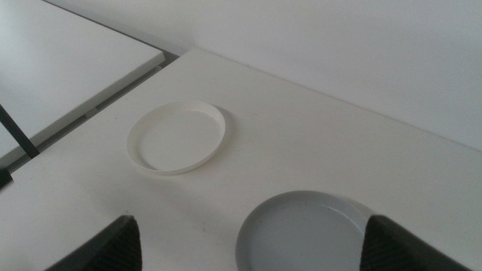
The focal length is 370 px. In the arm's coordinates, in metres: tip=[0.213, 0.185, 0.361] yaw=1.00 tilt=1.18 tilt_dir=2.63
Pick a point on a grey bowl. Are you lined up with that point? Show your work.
Grey bowl: pixel (313, 243)
Where the gripper would land if lowered vertically: below the image
Offset right in the image ≈ 0.056 m
Offset up in the image ≈ 0.212 m
Image right, in the arm's axes = (cos(yaw), sin(yaw)) = (cos(1.00), sin(1.00)) = (0.540, 0.841)
Image up, in the arm's axes = (-sin(yaw), cos(yaw)) = (-0.841, 0.540)
Move = offset right · image right + offset up · image up = 0.056 · (0.540, 0.841) + 0.212 · (-0.841, 0.540) = (-0.148, 0.162) m
Goal = tip + move = (0.213, 0.185) + (-0.148, 0.162) = (0.065, 0.347) m
Length of the move = √((-0.148)² + 0.162²) = 0.219 m
Lined up (within 0.02 m)? 0.219 ≥ 0.02, so no
